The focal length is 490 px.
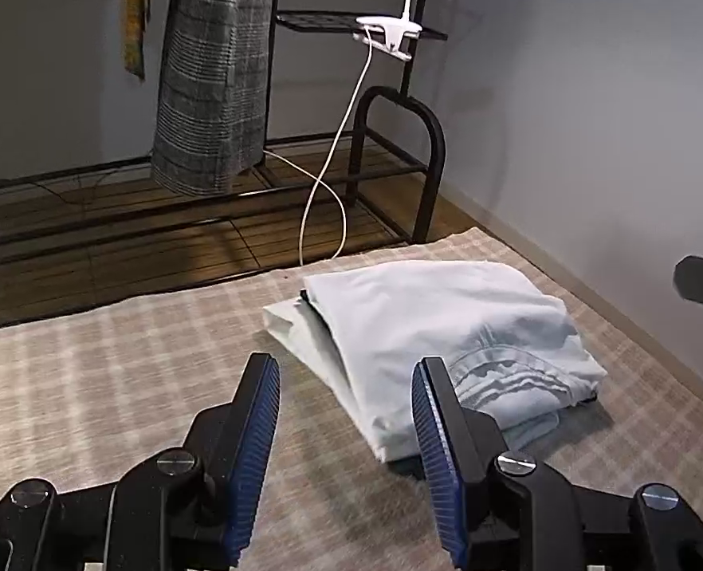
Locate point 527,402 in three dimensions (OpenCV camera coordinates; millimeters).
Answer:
(151, 102, 398)

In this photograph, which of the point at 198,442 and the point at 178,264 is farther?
the point at 178,264

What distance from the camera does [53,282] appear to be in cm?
93.1

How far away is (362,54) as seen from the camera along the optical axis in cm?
151.6

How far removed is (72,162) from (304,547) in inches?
51.43

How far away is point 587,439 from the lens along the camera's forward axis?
41.9 centimetres

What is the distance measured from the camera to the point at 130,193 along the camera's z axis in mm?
1235

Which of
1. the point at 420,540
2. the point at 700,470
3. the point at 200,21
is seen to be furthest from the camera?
the point at 200,21

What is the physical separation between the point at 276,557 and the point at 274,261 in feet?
2.87

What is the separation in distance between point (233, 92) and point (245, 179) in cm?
34.6

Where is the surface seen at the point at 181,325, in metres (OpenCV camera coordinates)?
(-0.168, 0.042, 0.468)

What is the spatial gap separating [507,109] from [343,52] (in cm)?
59.8

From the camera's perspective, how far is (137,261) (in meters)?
1.04

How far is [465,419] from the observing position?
0.316 feet

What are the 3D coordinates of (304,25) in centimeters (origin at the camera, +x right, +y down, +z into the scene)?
(-8.2, -44.8, 76.8)

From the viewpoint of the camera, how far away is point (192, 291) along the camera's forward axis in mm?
513

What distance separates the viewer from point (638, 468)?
39.3 cm

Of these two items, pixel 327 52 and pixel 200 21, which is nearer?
pixel 200 21

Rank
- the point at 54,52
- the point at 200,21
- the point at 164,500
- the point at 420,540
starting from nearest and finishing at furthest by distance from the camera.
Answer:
the point at 164,500 < the point at 420,540 < the point at 200,21 < the point at 54,52

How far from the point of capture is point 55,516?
0.210ft

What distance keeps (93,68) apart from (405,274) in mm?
1125

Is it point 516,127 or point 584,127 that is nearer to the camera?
point 584,127

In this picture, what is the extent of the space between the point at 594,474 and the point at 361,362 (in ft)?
0.79
